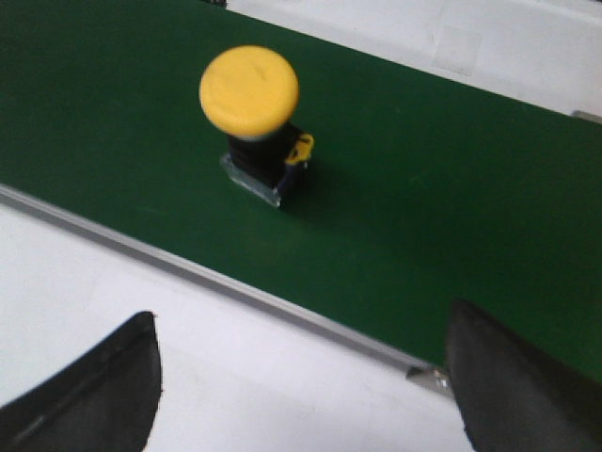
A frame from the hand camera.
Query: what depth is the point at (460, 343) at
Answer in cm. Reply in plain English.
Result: Depth: 10.6 centimetres.
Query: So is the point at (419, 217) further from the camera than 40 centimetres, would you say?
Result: No.
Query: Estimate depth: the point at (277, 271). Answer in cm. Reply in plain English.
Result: Roughly 23.0 centimetres from the viewpoint.
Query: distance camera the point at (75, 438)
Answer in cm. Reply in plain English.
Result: 7.5 centimetres.
